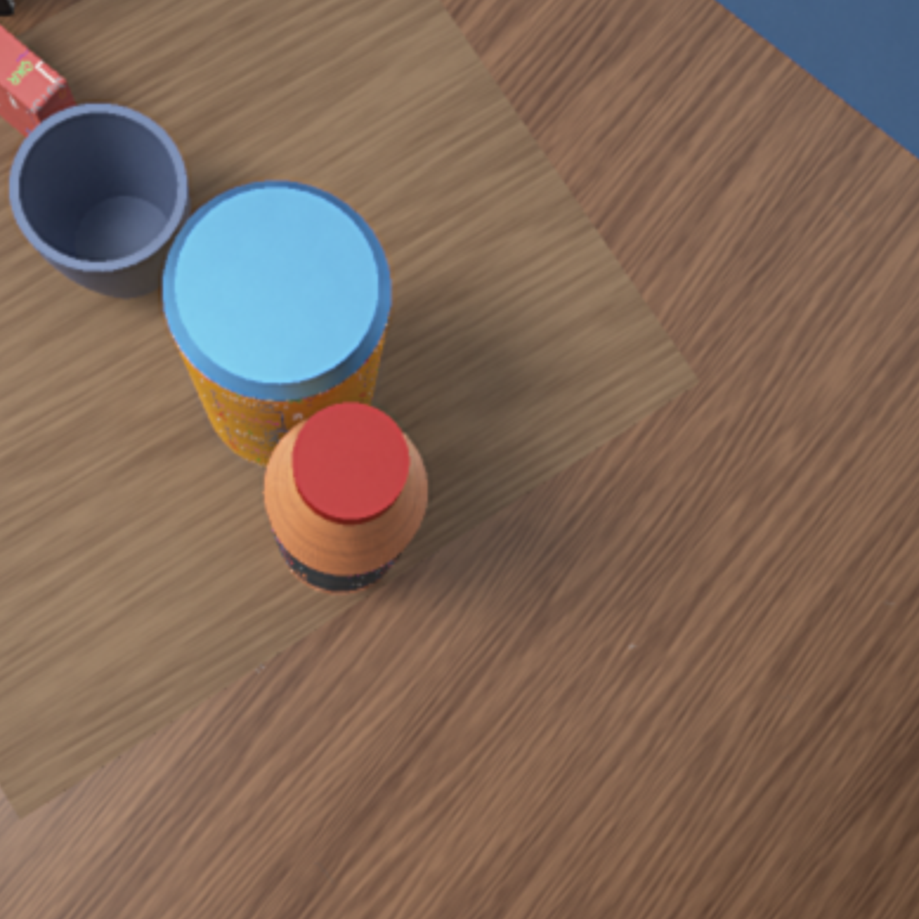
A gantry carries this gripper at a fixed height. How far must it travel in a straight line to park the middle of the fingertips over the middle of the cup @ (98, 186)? 0.22 m
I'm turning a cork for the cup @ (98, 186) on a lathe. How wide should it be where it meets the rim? 0.06 m
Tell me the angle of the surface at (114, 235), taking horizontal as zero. 0 deg
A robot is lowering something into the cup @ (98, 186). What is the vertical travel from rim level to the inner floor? 0.05 m
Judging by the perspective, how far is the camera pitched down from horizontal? 77 deg
